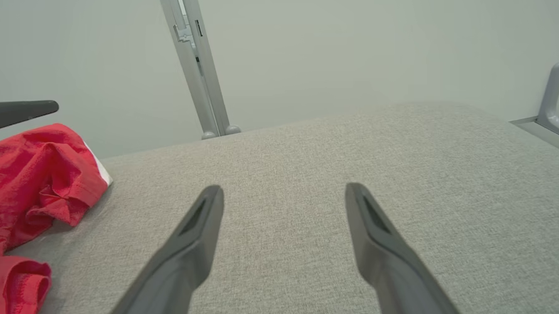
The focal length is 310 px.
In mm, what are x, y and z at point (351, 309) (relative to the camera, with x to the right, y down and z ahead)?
(45, 97, 192)

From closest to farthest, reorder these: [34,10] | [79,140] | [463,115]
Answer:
[79,140] < [463,115] < [34,10]

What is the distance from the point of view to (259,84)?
2.352 ft

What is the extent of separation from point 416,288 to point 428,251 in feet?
0.58

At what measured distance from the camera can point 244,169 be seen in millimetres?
346

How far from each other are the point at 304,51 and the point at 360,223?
2.131ft

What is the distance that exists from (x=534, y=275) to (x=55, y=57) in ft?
2.66

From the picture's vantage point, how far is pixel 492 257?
0.703 ft

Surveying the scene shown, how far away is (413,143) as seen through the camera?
35.6 centimetres

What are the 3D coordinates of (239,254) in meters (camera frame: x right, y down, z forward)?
(-0.031, 0.076, 0.238)

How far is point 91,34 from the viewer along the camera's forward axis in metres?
0.61

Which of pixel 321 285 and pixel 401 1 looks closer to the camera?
pixel 321 285

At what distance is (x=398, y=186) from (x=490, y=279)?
10.9 centimetres

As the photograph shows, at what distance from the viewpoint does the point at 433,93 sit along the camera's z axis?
777 mm

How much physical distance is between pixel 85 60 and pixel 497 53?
92.8 cm

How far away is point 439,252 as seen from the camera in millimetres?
222

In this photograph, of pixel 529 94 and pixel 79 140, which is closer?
pixel 79 140

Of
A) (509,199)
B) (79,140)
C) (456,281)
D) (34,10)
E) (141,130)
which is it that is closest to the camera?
(456,281)

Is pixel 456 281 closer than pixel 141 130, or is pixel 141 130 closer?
pixel 456 281

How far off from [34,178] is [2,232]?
2.09 inches

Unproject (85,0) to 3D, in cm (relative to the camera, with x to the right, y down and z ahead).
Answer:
(-37.2, -30.0, 58.4)

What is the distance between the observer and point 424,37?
0.70m

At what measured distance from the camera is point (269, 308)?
0.20 m
